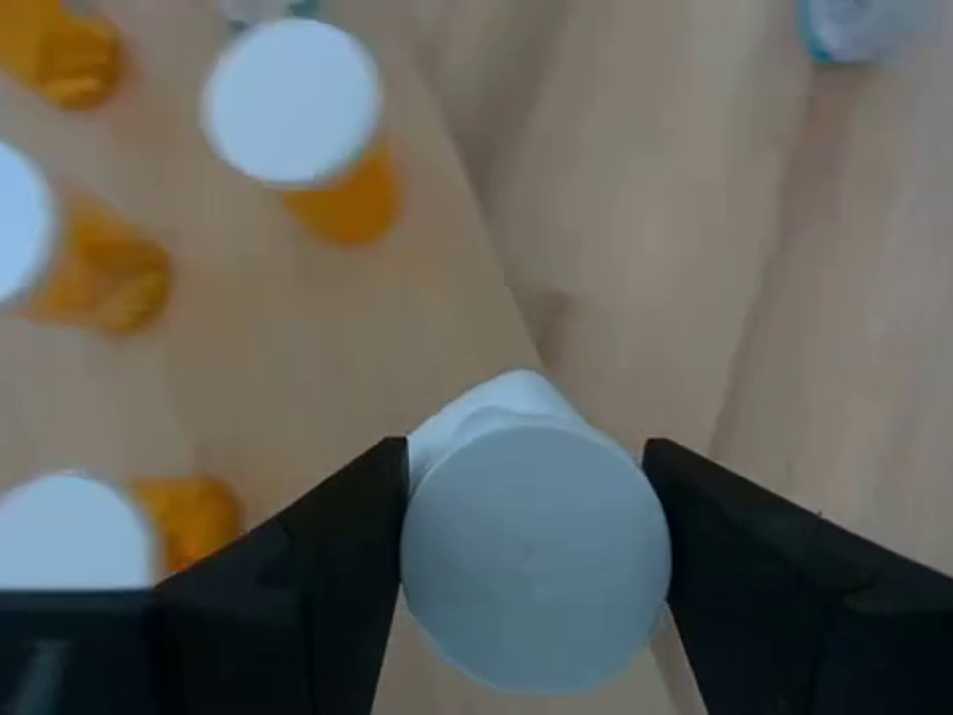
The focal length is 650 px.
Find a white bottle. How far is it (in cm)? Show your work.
Pixel: (531, 537)
Edges: (419, 621), (637, 465)
Span in pixels = sqrt((637 - 419)**2 + (621 - 465)**2) = 268 px
Real span ~ 3.6 cm
Distance = focal length * real span / span in pixels = 650 * 3.6 / 268 = 8.7 cm
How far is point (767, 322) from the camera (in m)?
0.26
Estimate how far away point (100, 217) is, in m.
0.20
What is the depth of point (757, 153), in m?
0.27
